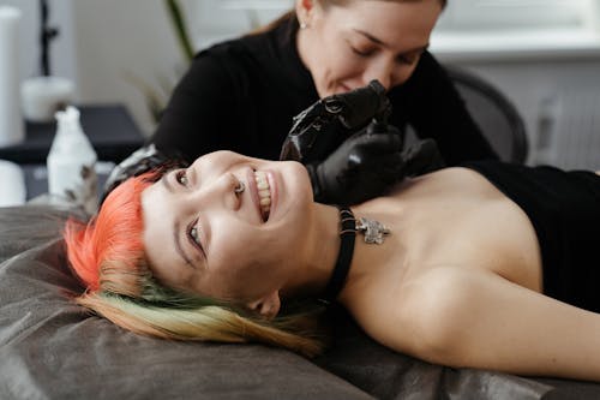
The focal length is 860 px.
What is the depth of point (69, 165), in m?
1.731
